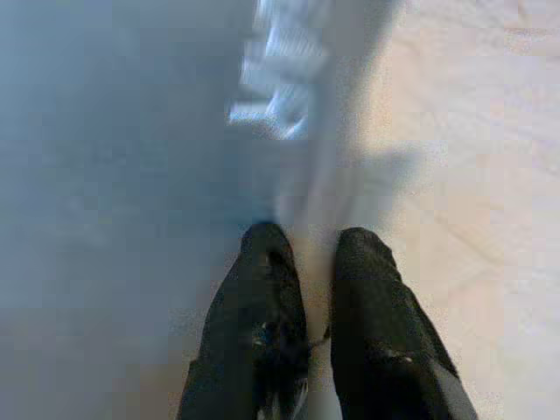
<question>Guess how far the spot at pixel column 335, row 284 is from the lens.
A: 25.2 centimeters
B: 9.1 centimeters
C: 15.1 centimeters</question>
<answer>B</answer>
<question>Looking at this photo, what's the depth of the spot at pixel column 231, row 200?
A: 5.1 centimeters
B: 9.6 centimeters</question>
<answer>B</answer>
<question>how far away is the spot at pixel column 215, row 211 from the camera in this shot
A: 5.5 centimeters
B: 9.7 centimeters</question>
<answer>B</answer>
<question>Quick one: depth of the spot at pixel column 152, row 199?
A: 10.0 centimeters
B: 5.0 centimeters</question>
<answer>A</answer>
<question>How far into the scene is the spot at pixel column 350, row 247, counting from the camera?
A: 5.5 centimeters
B: 25.5 centimeters
C: 9.1 centimeters
D: 15.3 centimeters</question>
<answer>C</answer>
<question>Can you estimate how far the spot at pixel column 231, row 200 is from the spot at pixel column 331, row 219?
A: 5.9 centimeters
B: 2.7 centimeters</question>
<answer>B</answer>
<question>How far does the spot at pixel column 179, row 199 lie from the point of view of this shot?
A: 6.7 centimeters
B: 22.0 centimeters
C: 14.8 centimeters
D: 10.0 centimeters</question>
<answer>D</answer>
